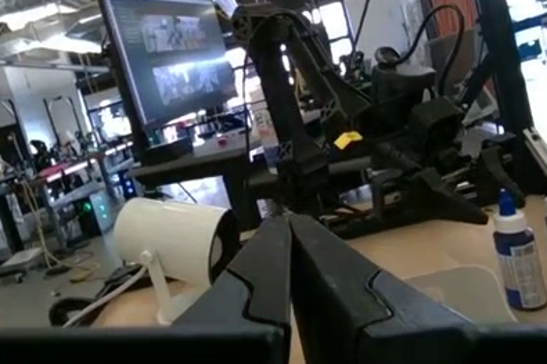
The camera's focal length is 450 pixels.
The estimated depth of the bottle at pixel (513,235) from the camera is 0.436 m.
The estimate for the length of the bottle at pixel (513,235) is 0.122 m.
